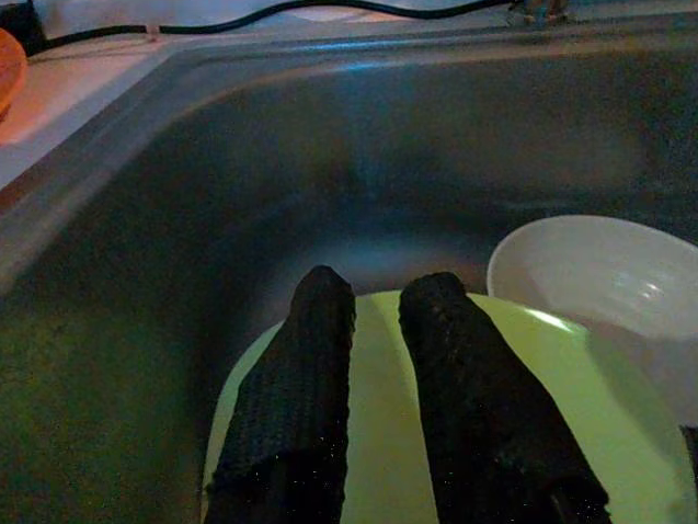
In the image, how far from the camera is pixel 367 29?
30.3cm

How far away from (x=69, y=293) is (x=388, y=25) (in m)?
0.264

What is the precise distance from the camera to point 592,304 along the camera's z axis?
11.26 inches

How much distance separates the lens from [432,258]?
0.331 meters

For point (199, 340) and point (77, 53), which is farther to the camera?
point (77, 53)

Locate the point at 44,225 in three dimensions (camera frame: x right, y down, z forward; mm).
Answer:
(-111, -13, 160)

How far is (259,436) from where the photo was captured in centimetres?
5.7

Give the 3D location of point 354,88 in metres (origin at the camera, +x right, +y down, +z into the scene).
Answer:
(0.003, -0.109, 0.275)

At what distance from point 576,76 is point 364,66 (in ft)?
0.428

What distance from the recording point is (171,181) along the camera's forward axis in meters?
0.221

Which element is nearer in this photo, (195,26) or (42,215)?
(42,215)

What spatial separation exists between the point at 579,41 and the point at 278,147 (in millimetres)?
194

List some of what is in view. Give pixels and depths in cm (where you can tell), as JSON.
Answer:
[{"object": "white plate", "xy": [588, 272], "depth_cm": 29.3}, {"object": "round lime-green plate", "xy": [382, 436]}]

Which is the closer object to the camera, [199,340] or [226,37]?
[199,340]

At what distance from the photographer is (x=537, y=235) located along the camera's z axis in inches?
11.99

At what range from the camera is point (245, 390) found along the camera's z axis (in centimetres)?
6.5

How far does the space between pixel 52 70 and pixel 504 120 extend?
30.9cm

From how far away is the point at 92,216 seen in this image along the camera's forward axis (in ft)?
0.575
